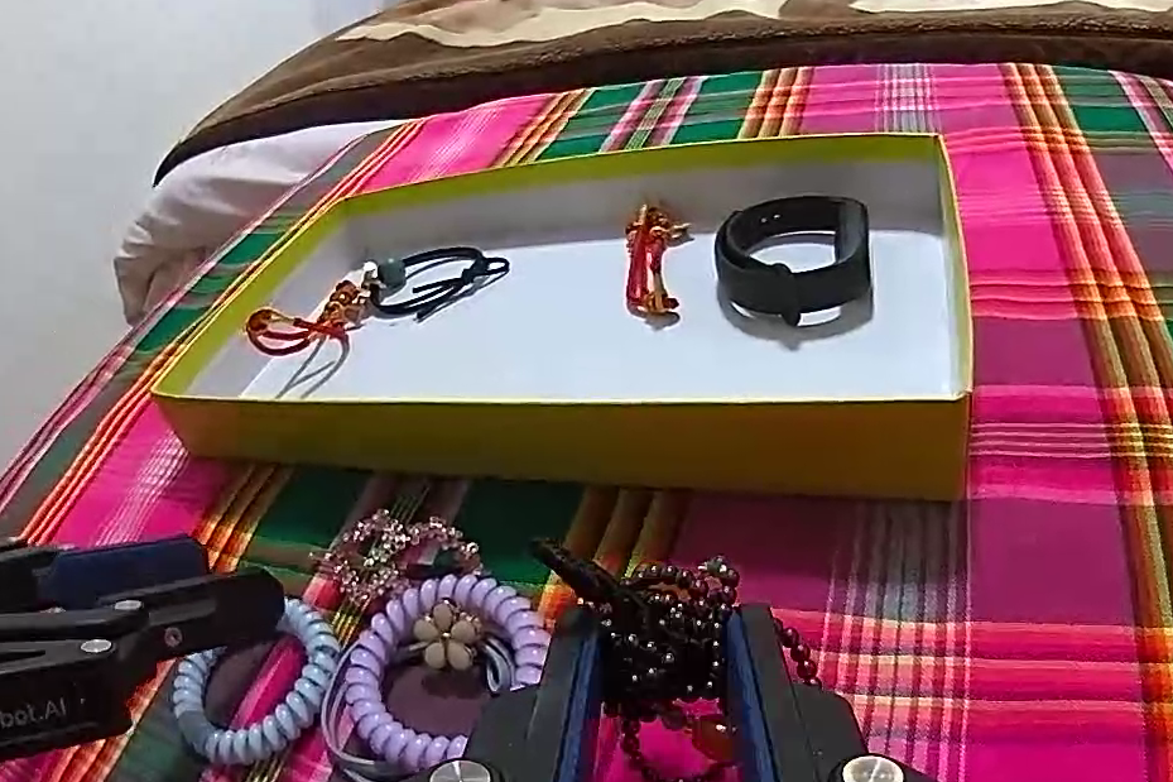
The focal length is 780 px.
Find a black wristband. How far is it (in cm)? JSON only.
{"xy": [756, 284], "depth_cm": 24.1}
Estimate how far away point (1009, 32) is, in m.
0.47
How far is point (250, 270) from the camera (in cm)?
39.8
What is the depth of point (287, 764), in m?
0.17
